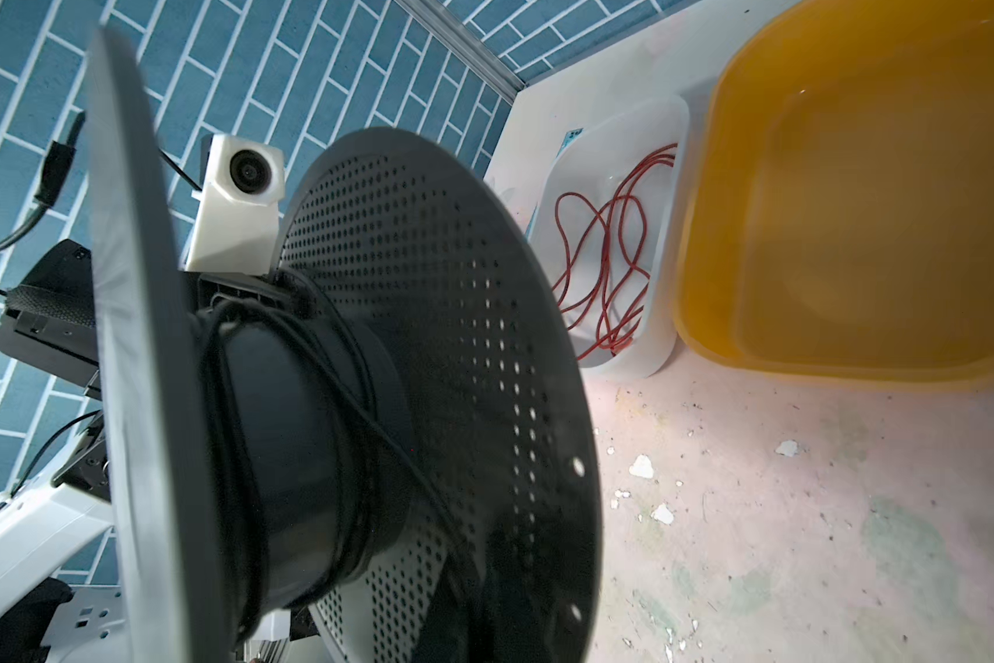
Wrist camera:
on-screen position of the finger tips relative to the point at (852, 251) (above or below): below
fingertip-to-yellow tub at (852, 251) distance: 308 millimeters
